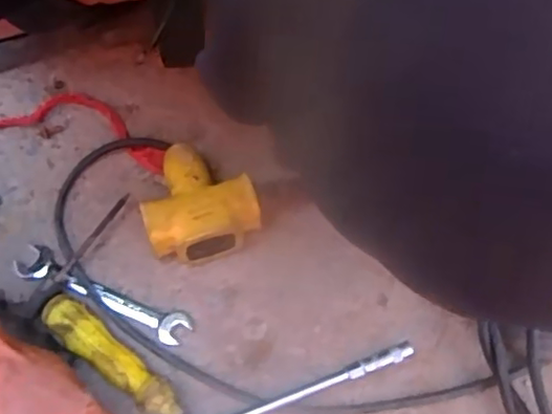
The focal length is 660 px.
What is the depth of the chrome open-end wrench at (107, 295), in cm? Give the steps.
Edges: (13, 262), (177, 338)
True size across the view ≈ 13.2 cm
Size in the image = √((177 − 13)² + (338 − 262)²) = 181 px
Distance = focal length × true size ÷ size in the image = 660 × 13.2 ÷ 181 = 48.1 cm
